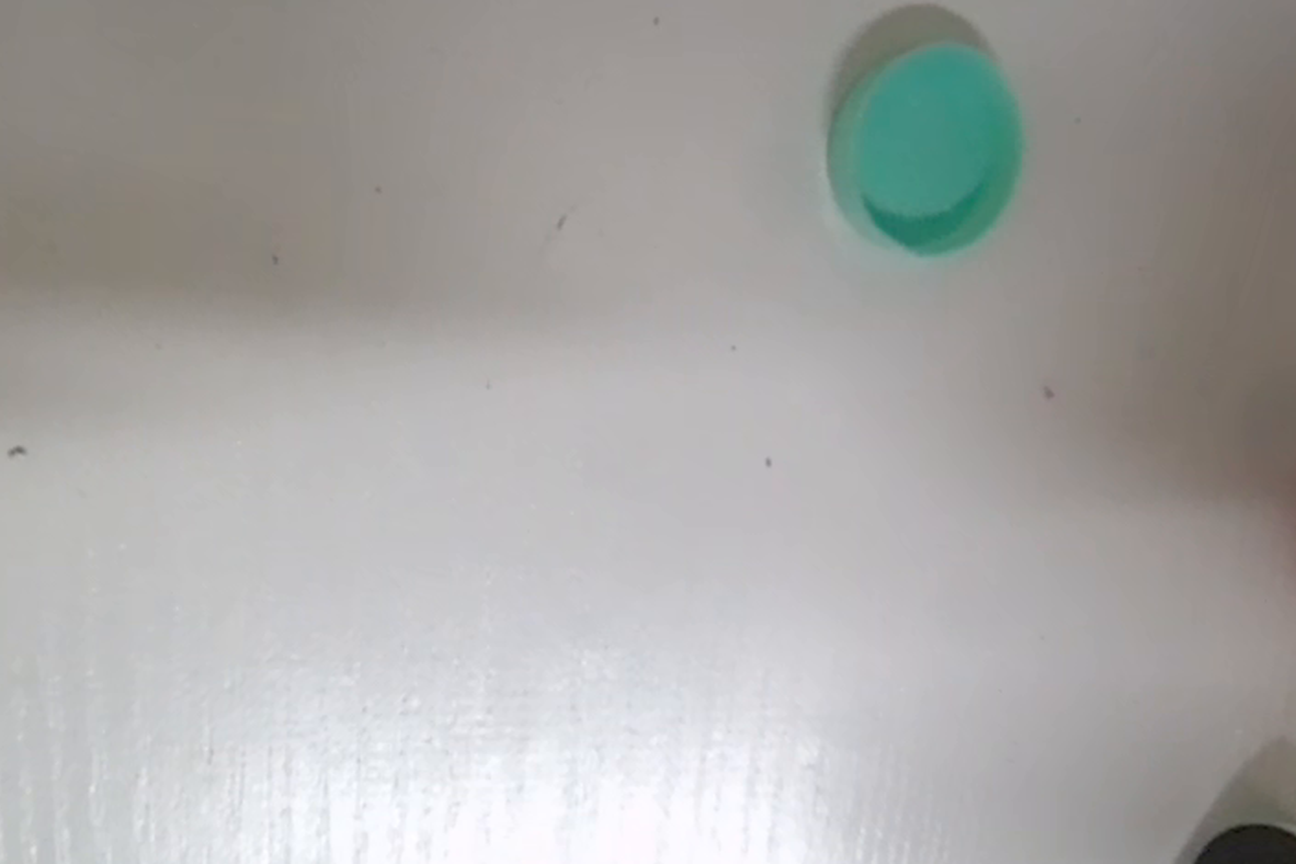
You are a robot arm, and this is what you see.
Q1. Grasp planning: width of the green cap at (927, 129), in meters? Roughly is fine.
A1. 0.03

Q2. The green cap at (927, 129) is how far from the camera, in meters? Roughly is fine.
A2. 0.17

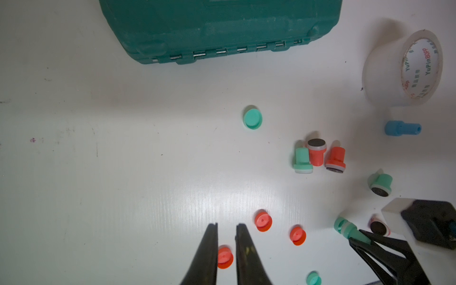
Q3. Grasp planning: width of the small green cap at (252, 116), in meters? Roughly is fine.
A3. 0.03

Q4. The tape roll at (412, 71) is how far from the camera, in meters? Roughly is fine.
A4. 0.26

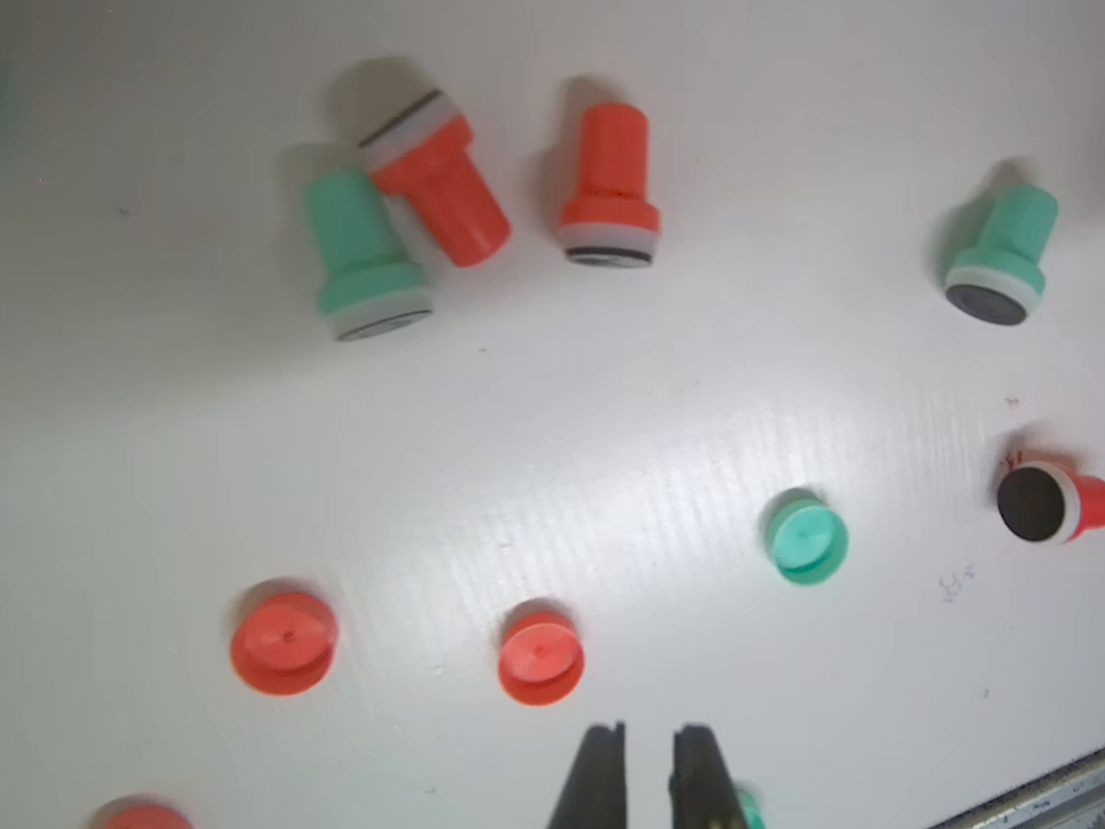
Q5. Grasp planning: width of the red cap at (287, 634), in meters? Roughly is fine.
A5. 0.03

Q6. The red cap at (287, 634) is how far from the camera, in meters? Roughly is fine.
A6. 0.19

